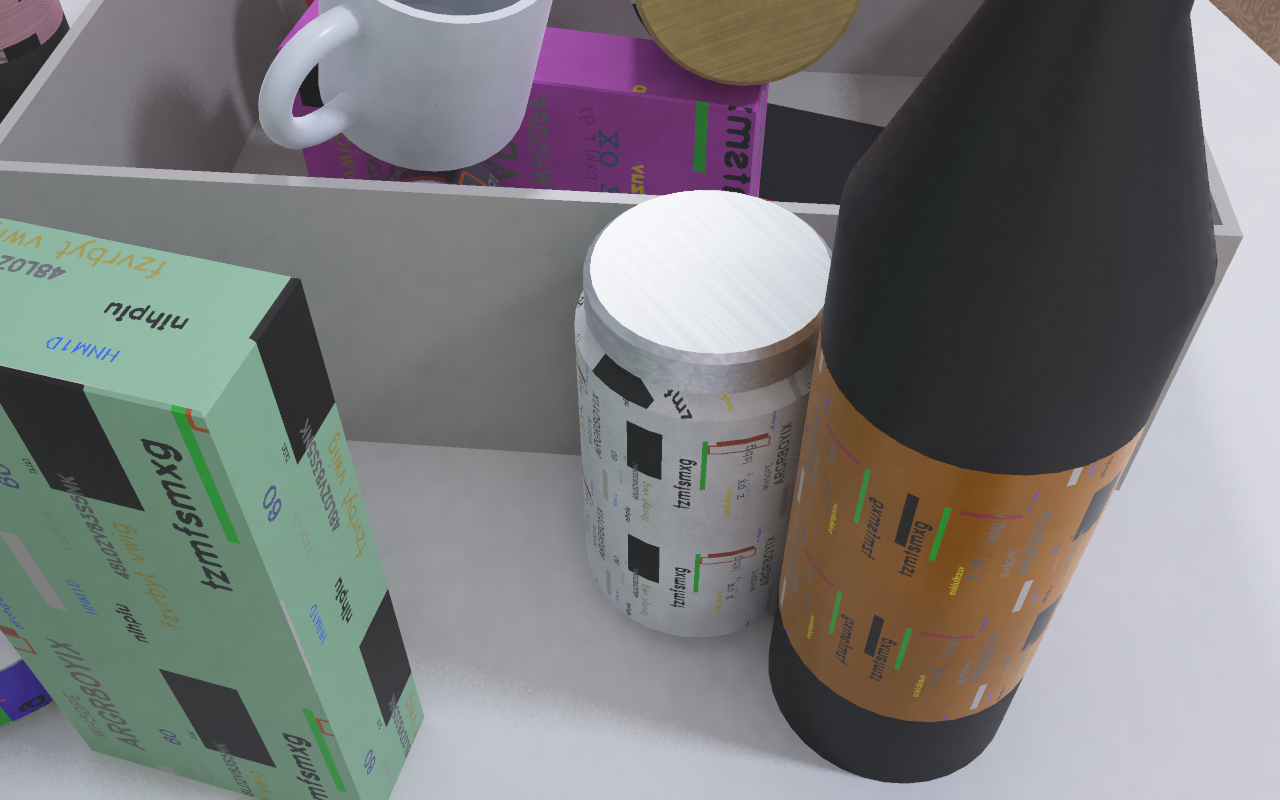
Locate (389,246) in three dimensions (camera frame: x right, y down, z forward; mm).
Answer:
(-78, -48, 377)

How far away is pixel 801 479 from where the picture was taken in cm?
30.9

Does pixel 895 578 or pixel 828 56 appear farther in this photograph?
pixel 828 56

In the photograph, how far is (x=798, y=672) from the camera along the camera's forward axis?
352 millimetres

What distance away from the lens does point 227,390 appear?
0.220 m

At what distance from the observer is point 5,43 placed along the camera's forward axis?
0.543 metres

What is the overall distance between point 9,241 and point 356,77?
0.166 meters

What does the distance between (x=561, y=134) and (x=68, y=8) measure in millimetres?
358

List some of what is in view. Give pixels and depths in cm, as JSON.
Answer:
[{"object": "mug", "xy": [410, 78], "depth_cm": 37.8}]

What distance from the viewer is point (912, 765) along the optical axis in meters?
0.353

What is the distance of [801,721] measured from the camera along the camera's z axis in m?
0.365

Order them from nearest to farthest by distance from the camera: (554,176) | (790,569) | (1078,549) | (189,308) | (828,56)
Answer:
(189,308)
(1078,549)
(790,569)
(554,176)
(828,56)

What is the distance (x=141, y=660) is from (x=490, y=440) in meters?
0.165

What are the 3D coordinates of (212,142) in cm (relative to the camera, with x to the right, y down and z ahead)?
(-18.9, -11.4, 53.2)

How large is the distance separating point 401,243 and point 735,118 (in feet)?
0.450

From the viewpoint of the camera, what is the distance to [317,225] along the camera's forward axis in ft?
1.223

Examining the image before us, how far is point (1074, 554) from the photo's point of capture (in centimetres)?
28.7

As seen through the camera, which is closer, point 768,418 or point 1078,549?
point 1078,549
